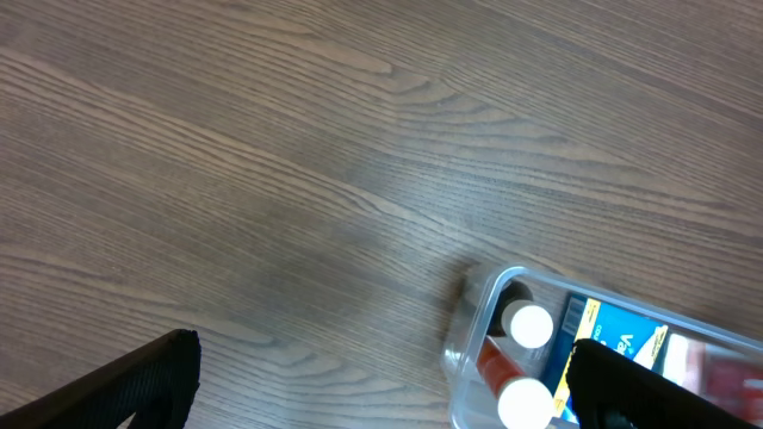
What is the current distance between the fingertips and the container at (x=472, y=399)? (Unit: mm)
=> 326 millimeters, roughly.
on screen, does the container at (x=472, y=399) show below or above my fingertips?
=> The container at (x=472, y=399) appears below the fingertips in the picture.
